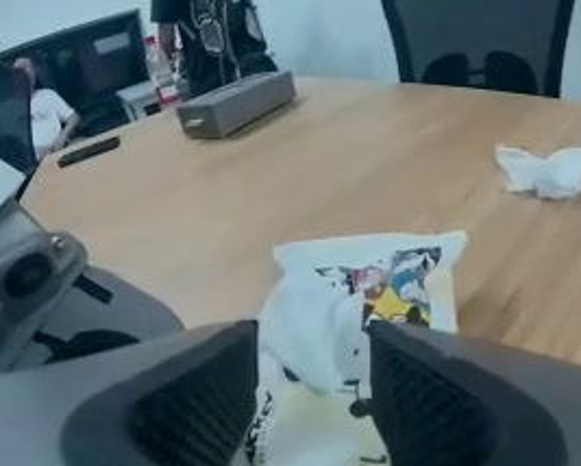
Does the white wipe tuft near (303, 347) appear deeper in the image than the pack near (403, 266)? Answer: Nope
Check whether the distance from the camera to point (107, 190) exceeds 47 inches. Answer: Nope
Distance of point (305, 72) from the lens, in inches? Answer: Approximately 83.2 inches
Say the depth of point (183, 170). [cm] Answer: Approximately 48.2 centimetres
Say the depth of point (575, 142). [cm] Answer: Approximately 29.1 centimetres
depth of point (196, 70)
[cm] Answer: Approximately 126.2 centimetres
